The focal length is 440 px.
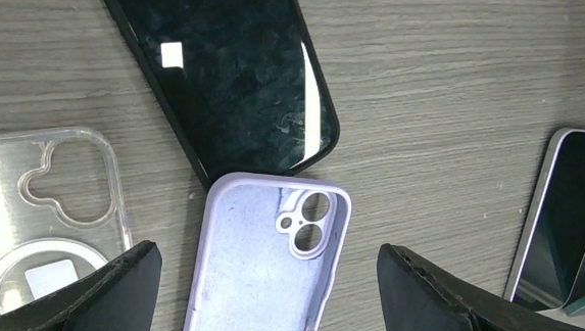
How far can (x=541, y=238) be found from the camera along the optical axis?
327mm

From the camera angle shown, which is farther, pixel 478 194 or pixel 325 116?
pixel 478 194

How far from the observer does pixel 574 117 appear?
0.318 m

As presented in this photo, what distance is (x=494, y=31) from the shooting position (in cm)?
26.9

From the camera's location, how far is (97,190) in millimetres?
197

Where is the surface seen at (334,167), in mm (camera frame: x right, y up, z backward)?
(23, -1, -246)

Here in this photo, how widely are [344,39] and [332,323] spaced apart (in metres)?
0.170

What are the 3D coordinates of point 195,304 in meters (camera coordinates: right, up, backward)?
(-0.049, -0.070, -0.215)

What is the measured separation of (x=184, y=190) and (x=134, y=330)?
105mm

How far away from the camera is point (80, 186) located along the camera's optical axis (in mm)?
193

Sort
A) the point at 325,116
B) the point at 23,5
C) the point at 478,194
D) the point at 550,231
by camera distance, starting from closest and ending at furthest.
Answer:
the point at 23,5 → the point at 325,116 → the point at 478,194 → the point at 550,231

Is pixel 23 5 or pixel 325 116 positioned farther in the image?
pixel 325 116

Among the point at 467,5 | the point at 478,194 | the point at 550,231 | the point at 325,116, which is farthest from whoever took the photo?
the point at 550,231

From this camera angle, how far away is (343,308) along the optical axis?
0.898ft

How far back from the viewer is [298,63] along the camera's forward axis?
21.2 cm

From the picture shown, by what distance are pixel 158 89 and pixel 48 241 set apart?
0.084 m

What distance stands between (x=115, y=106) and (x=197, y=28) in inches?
1.94

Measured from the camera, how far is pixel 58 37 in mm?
178

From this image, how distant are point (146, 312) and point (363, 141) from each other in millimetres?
159

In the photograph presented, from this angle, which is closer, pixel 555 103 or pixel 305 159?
pixel 305 159

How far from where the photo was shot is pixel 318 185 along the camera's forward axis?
0.219 metres

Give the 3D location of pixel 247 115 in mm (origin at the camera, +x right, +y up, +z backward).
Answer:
(-21, 23, -208)

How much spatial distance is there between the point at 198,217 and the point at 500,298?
0.156 meters
